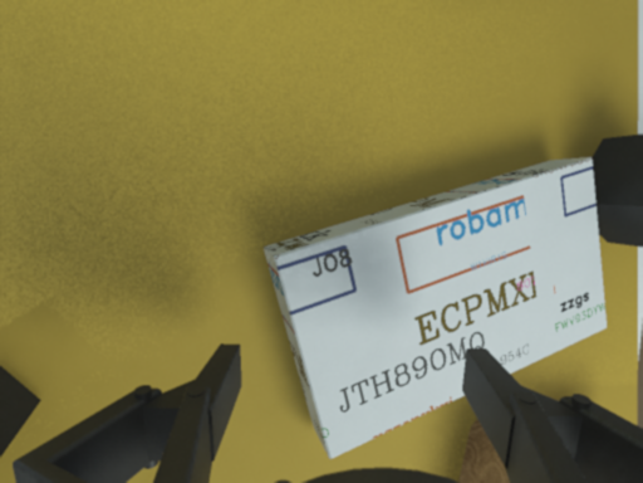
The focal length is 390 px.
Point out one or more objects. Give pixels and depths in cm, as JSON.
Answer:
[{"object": "box", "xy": [438, 294], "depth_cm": 17.6}]

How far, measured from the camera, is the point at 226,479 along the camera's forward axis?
0.18m

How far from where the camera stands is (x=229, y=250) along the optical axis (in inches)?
6.67

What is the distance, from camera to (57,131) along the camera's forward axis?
0.472 feet

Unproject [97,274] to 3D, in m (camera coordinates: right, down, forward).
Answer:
(-0.089, 0.013, 0.154)

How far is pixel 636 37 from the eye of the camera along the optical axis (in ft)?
0.74

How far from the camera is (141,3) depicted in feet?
0.48

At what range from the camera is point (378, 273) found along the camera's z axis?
165 mm

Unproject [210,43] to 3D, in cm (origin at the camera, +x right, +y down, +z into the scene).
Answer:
(-4.5, -7.9, 15.6)

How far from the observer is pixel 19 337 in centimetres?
14.9

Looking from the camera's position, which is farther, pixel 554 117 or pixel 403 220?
pixel 554 117

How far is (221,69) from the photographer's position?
6.25 inches

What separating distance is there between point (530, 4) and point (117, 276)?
0.24 metres

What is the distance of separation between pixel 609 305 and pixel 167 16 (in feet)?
0.96

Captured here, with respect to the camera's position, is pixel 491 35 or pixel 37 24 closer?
pixel 37 24

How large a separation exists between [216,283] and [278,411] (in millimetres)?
70

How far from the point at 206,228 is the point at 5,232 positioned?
0.233 ft

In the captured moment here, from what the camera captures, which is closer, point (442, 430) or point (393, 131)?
point (393, 131)
